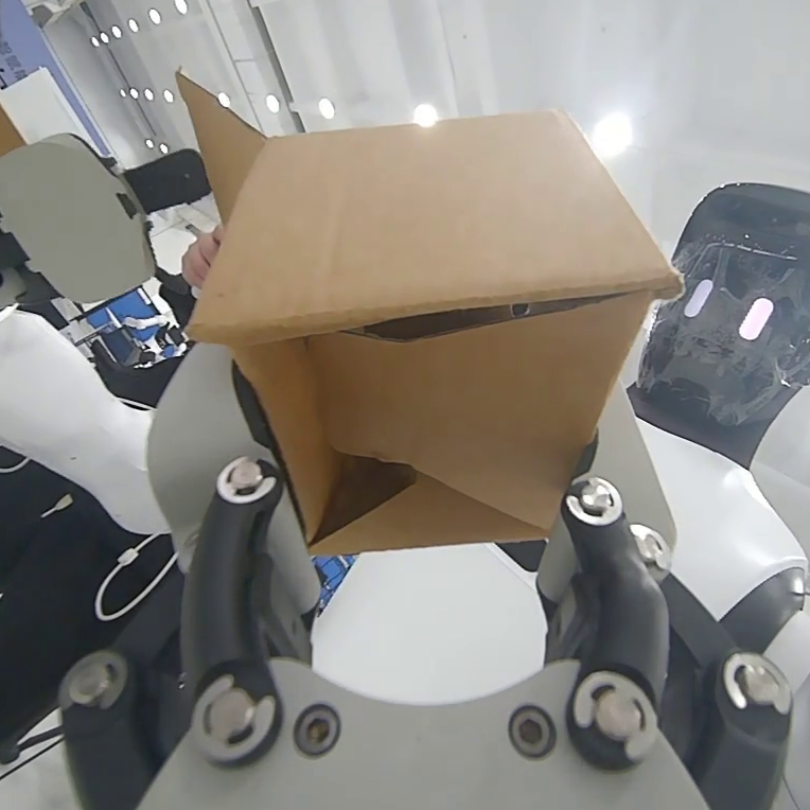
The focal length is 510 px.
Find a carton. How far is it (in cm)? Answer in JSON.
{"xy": [427, 253], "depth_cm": 8.4}
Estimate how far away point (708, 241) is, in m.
0.458
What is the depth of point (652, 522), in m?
0.093
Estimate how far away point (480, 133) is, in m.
0.117
